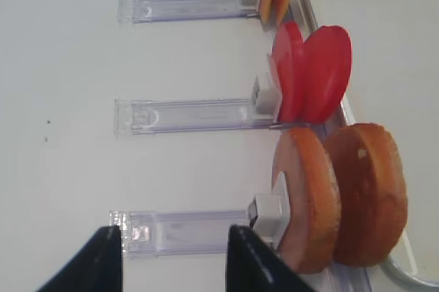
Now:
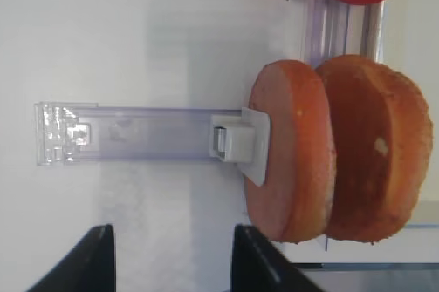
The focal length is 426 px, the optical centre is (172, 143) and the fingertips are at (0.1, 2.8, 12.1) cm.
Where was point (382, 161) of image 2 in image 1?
[365, 159]
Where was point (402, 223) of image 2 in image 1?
[403, 205]
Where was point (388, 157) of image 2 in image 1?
[368, 154]
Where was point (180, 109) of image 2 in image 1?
[218, 212]
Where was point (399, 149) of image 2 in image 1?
[372, 146]
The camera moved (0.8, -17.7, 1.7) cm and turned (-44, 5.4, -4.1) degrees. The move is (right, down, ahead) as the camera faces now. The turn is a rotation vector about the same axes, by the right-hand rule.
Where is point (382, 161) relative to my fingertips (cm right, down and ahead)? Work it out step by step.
Match in image 1: (365, 159)
Lens distortion: small
With the camera's turn undone = (365, 159) rotated by (44, -5.4, 4.1) degrees = (380, -210)
Parallax in y = -210 − 161 = -371 px
Pixels from centre = -210 − 143 = -353 px
Depth = (focal length × move down − pixels from centre × move ahead) / parallax = (426 × (-17.7) − (-353) × 1.7) / (-371) = (-7540.2 − (-600.1)) / (-371) = -6940.1 / (-371) = 18.7 cm
Right of the camera = (x − centre x) × depth / focal length = (382 − 172) × 18.7 / 426 = 9.2 cm
Down from the camera = (y − centre y) × depth / focal length = (161 − 143) × 18.7 / 426 = 0.8 cm
Offset = (right, down, depth) − fingertips = (9.2, 0.8, 18.7) − (0.1, 2.8, 12.1) = (9.1, -2.0, 6.6) cm
Between the fingers? no
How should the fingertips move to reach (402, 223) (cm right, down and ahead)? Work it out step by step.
Match in image 1: (403, 205)
Lens distortion: small
With the camera's turn undone = (403, 205) rotated by (44, -5.4, 4.1) degrees = (398, -137)
Parallax in y = -137 − 223 = -360 px
Pixels from centre = -137 − 143 = -280 px
Depth = (focal length × move down − pixels from centre × move ahead) / parallax = (426 × (-17.7) − (-280) × 1.7) / (-360) = (-7540.2 − (-476)) / (-360) = -7064.2 / (-360) = 19.6 cm
Right of the camera = (x − centre x) × depth / focal length = (402 − 172) × 19.6 / 426 = 10.6 cm
Down from the camera = (y − centre y) × depth / focal length = (223 − 143) × 19.6 / 426 = 3.7 cm
Offset = (right, down, depth) − fingertips = (10.6, 3.7, 19.6) − (0.1, 2.8, 12.1) = (10.5, 0.9, 7.5) cm
Between the fingers? no
